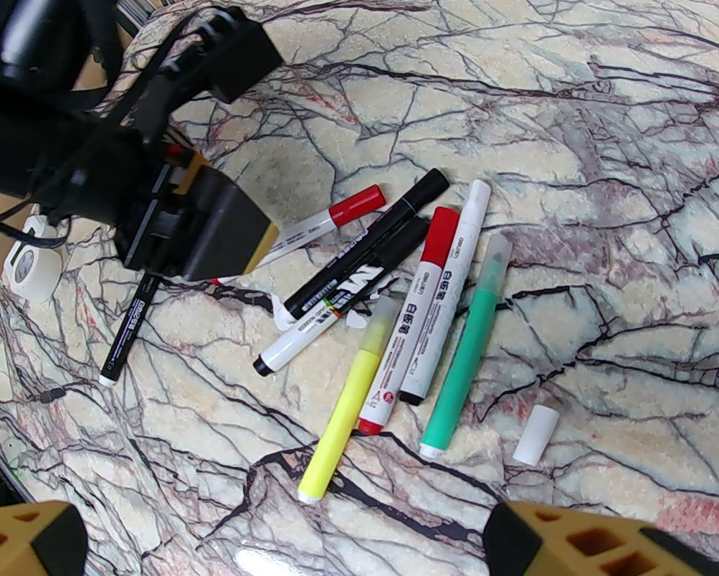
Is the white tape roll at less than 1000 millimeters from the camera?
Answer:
yes
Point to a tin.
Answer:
No tin in view, so I can't say.
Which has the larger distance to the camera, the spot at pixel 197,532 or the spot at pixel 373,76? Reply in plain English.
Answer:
The spot at pixel 373,76 is more distant.
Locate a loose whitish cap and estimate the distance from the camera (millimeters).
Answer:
535,435, 230 millimeters
